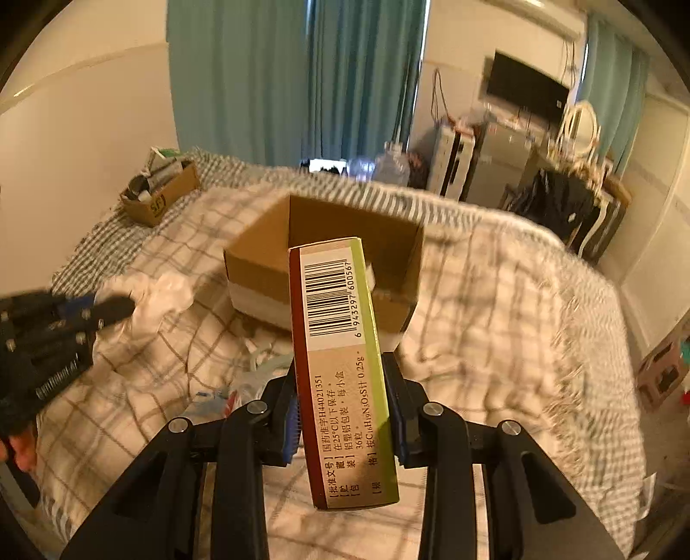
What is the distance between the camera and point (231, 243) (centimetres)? 28.2 cm
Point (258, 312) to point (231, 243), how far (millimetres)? 90 mm
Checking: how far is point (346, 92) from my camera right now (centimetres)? 185.4 cm
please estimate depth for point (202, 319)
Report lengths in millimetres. 343 mm
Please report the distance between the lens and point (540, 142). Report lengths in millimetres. 1559 mm
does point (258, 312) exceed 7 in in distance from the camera yep
